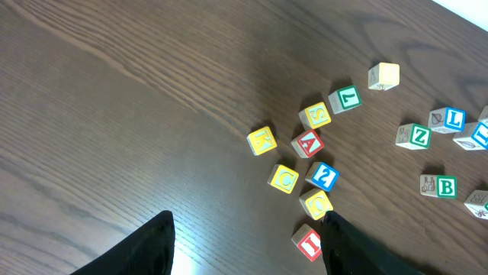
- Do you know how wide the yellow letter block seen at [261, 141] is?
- 3 cm
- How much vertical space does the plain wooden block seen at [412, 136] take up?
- 3 cm
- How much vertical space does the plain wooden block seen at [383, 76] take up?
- 3 cm
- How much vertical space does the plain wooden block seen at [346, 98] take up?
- 3 cm
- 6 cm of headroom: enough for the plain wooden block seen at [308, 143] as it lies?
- yes
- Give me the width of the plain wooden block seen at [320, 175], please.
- 4 cm
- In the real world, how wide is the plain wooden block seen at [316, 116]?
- 4 cm
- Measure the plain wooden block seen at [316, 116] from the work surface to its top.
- 3 cm
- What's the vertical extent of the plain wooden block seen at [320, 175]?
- 3 cm
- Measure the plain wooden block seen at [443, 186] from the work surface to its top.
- 3 cm
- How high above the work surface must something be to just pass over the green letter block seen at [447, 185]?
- 3 cm
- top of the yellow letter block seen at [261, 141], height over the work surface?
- 3 cm
